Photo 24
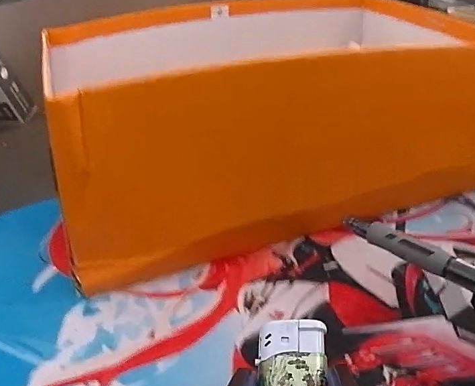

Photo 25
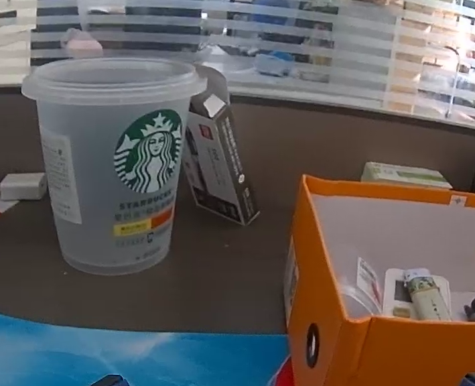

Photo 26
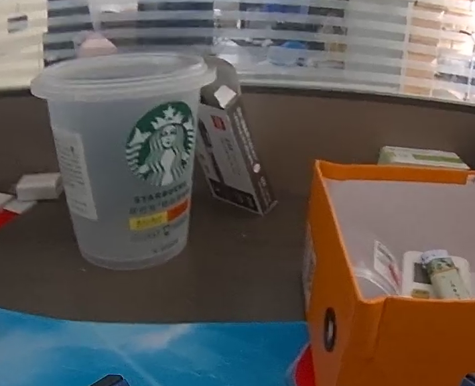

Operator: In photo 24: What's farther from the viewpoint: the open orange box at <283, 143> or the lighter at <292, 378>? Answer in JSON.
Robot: {"estimate": "open orange box"}
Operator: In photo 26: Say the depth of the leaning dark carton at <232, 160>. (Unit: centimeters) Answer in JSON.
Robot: {"estimate_cm": 50.3}
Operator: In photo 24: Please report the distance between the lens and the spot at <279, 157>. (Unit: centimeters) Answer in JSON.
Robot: {"estimate_cm": 24.0}
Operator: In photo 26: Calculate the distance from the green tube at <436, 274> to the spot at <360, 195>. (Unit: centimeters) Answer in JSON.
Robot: {"estimate_cm": 9.3}
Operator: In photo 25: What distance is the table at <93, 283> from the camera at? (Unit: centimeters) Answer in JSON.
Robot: {"estimate_cm": 42.4}
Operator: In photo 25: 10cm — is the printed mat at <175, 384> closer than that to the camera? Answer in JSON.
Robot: {"estimate": false}
